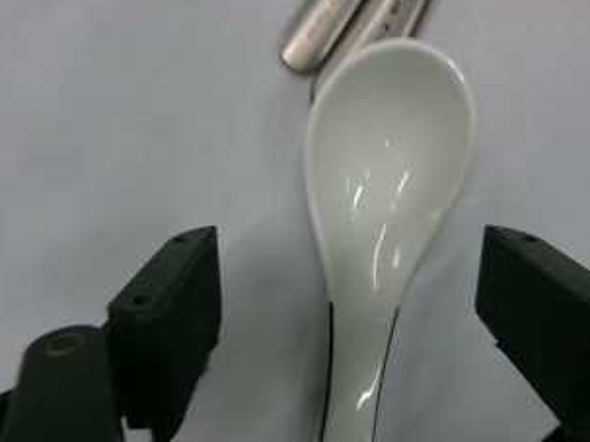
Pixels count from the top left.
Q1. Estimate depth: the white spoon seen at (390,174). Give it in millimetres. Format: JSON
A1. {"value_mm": 103}

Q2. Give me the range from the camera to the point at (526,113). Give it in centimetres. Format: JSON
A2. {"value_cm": 11.9}

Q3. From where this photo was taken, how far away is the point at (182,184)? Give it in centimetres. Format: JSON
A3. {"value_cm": 12.0}

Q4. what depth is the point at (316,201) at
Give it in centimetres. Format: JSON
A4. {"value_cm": 11.1}

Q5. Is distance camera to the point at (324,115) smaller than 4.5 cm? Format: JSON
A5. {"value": false}

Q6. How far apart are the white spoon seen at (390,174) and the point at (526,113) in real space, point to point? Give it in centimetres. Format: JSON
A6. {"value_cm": 5.1}

